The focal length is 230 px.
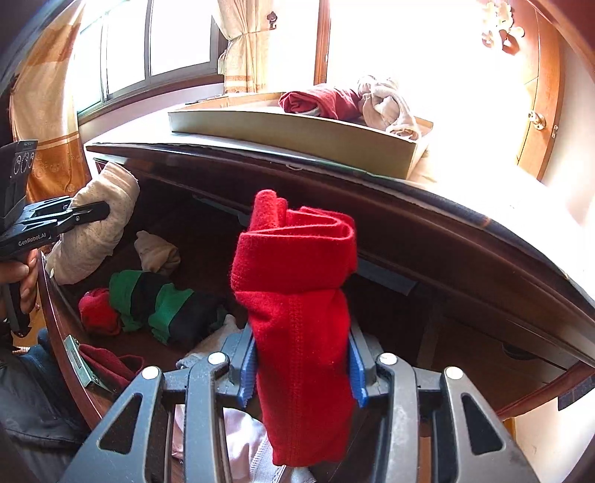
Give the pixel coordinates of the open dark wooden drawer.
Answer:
(56, 297)

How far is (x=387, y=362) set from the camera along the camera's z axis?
0.08m

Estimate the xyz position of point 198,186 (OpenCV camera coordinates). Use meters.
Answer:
(-0.114, -0.079, 0.231)

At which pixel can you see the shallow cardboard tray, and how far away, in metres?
(298, 132), 0.172 metres

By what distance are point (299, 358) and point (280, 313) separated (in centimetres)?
2.1

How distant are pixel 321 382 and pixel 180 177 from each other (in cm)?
26.0

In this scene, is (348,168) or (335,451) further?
(348,168)

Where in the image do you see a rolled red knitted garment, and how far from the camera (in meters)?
[298, 297], 0.090 meters

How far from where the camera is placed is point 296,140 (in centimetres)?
17.9

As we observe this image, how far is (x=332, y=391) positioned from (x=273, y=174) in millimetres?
158

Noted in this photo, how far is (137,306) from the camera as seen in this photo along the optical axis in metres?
0.22

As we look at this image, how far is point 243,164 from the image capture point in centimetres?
18.5

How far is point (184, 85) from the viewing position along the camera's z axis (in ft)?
3.16

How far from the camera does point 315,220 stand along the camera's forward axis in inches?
4.07

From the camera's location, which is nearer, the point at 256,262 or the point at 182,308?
the point at 256,262

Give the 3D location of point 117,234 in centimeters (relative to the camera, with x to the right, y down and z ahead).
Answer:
(-21.9, -2.7, 20.9)

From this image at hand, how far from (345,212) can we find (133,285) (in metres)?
0.26

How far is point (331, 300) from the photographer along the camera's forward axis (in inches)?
3.74

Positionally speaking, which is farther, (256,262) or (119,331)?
(119,331)

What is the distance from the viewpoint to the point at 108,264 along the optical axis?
0.29 meters
